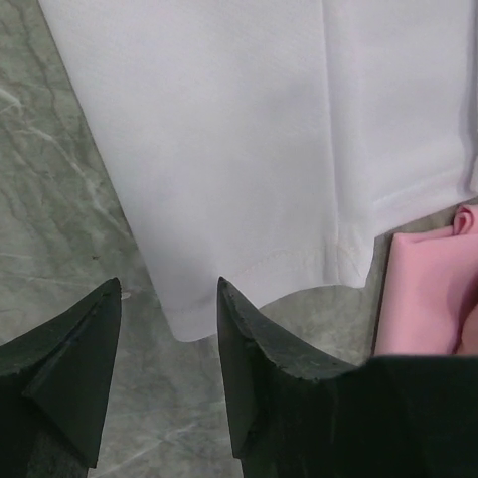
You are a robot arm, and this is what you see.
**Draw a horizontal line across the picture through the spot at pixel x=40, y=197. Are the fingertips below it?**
Yes.

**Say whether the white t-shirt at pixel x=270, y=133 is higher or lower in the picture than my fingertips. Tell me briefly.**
The white t-shirt at pixel x=270, y=133 is higher in the picture.

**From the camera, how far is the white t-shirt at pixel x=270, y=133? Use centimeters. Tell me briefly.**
The white t-shirt sits about 15.2 centimetres away.

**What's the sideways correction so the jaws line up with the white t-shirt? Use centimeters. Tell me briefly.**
3.9 centimetres to the right, approximately.

